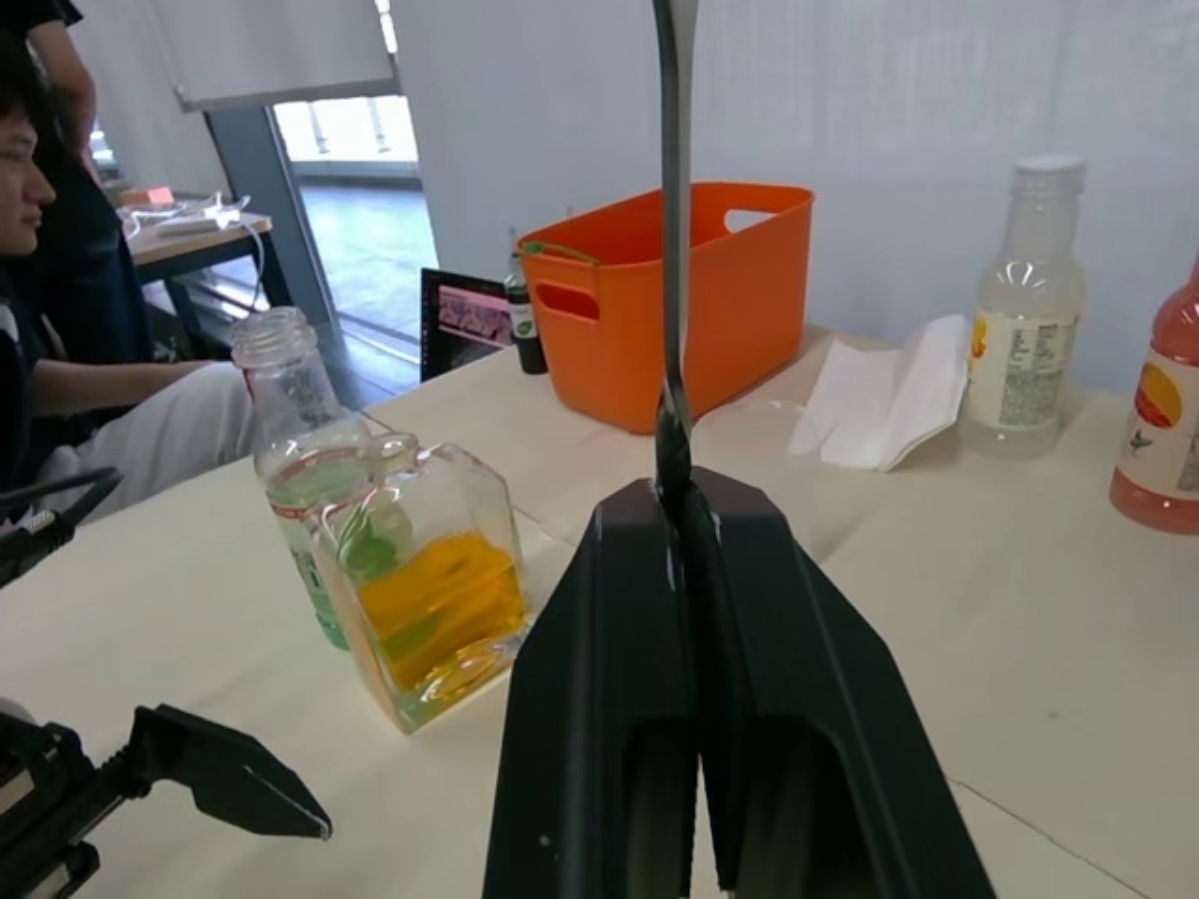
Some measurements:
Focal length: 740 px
Q1. Does the liquid near (446,613) fit in 100 mm of space side to side?
A1. Yes

Q2. Distance between the liquid near (446,613) and the white cap near (1051,173) please
(Unit: mm) Digits only.
A2. 426

Q3. Looking at this photo, what's the depth of the liquid near (446,613)? (Unit: mm) Digits only.
A3. 364

Q4. how far away is the white cap from the camera in this shot
(Unit: mm) Digits only.
A4. 429

